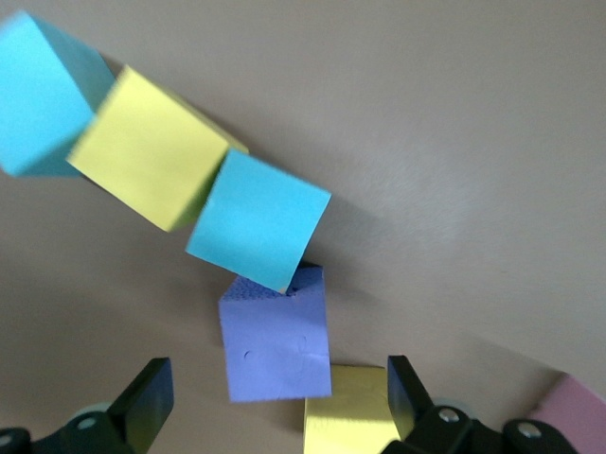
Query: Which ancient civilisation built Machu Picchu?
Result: The Inca civilisation
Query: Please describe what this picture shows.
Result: The picture shows light blue, yellow, purple and pink blocks on a plain greyish surface, with two black gripper fingers visible at the bottom edge.
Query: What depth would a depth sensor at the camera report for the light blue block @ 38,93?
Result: About 0.186 metres
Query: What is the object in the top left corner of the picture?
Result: It is a light blue block.
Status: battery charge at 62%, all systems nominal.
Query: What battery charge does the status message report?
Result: The status message reports a battery charge of 62%.
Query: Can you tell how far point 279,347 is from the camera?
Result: About 0.206 metres
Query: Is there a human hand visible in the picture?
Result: No, there is no human hand visible in the picture.
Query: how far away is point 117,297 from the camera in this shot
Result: About 0.262 metres
